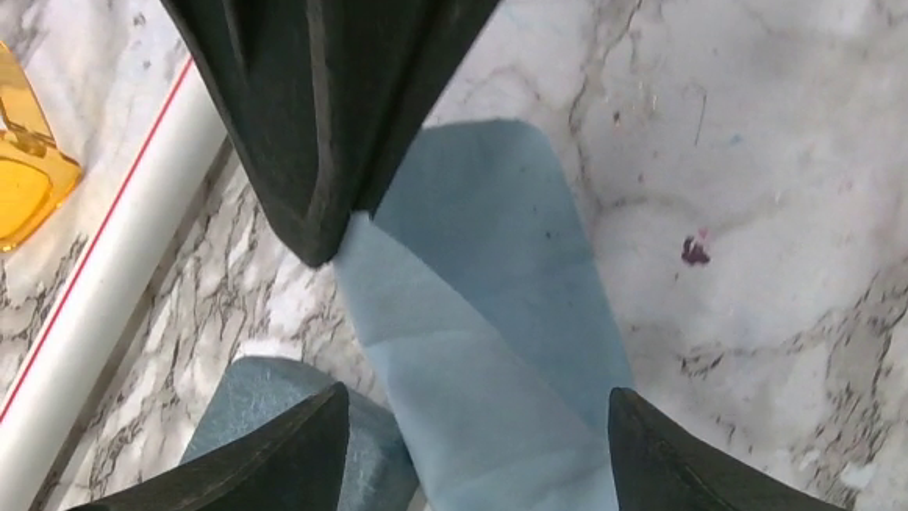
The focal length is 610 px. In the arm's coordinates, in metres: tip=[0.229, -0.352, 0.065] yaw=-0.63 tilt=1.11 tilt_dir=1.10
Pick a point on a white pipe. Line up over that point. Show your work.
White pipe: pixel (99, 299)
Going straight down, the gripper lands at: (533, 413)
Error right in the picture: about -0.164 m
Error up in the picture: about 0.045 m
Picture right, in the arm's axes = (cos(yaw), sin(yaw)) = (cos(-0.63), sin(-0.63)) = (0.808, -0.589)
Picture up, in the arm's axes = (-sin(yaw), cos(yaw)) = (0.589, 0.808)
Move = error right * picture right + error up * picture up = -0.164 * (0.808, -0.589) + 0.045 * (0.589, 0.808) = (-0.106, 0.133) m
New position = tip + move = (0.229, -0.352) + (-0.106, 0.133) = (0.123, -0.219) m
Length of the move = sqrt((-0.106)^2 + 0.133^2) = 0.170 m
Lined up before moving (within 0.02 m)? 0.170 >= 0.02, so no
